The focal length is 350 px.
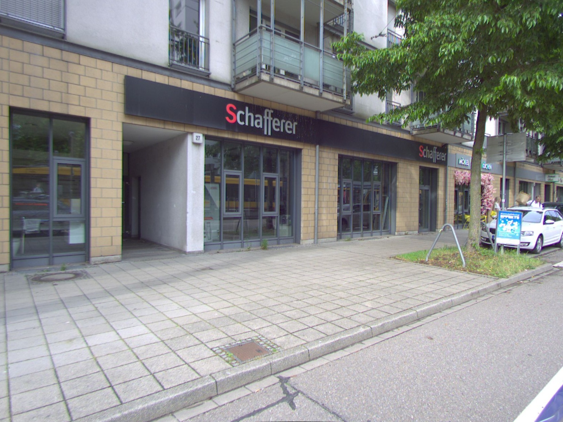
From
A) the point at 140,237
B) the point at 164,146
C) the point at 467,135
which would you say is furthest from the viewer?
the point at 467,135

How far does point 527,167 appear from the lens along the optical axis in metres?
23.8

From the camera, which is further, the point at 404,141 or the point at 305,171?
the point at 404,141

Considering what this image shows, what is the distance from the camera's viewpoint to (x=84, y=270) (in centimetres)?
693

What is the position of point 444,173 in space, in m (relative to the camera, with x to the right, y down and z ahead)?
(7.90, -1.73, 16.54)

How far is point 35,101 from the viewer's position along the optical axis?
6.85 meters

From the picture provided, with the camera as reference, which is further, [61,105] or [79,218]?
[79,218]

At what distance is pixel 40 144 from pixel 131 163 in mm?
2635

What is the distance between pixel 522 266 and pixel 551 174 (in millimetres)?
25002

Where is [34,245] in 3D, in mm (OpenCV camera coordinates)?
(-4948, 671, 7271)

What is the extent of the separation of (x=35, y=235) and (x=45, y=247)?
0.37 metres

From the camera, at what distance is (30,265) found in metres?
7.25

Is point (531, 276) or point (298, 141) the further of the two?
point (298, 141)

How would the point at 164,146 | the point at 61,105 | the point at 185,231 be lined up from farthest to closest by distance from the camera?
the point at 164,146
the point at 185,231
the point at 61,105

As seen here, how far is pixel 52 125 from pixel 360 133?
361 inches

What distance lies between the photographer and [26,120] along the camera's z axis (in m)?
7.91

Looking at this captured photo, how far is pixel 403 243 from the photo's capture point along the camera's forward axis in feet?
37.9

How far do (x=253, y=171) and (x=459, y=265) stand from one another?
45.4 ft

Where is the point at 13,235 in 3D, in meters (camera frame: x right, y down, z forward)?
(-5.20, 0.45, 7.06)

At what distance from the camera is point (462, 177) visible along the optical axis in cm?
1725

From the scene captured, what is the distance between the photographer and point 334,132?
11659 mm

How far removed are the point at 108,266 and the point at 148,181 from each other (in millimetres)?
4416

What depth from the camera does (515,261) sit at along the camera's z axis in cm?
826
